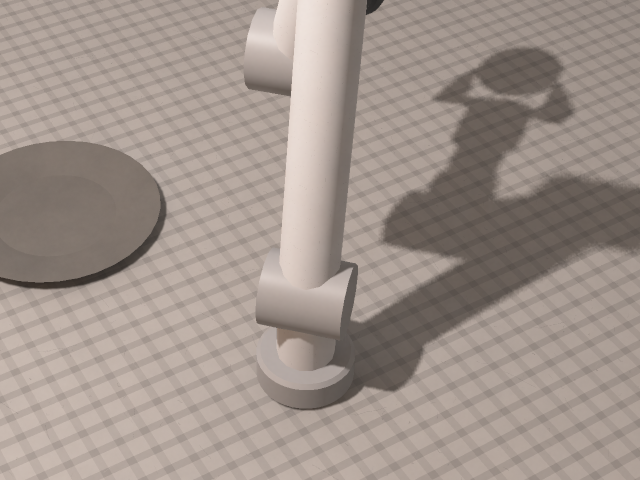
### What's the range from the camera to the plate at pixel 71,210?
About 1.38 m

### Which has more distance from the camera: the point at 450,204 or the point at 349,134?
The point at 450,204

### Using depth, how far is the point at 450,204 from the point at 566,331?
About 0.22 m

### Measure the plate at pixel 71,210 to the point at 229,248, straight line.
About 0.18 m

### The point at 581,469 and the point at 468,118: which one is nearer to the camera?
The point at 581,469

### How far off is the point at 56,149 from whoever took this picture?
About 1.44 m

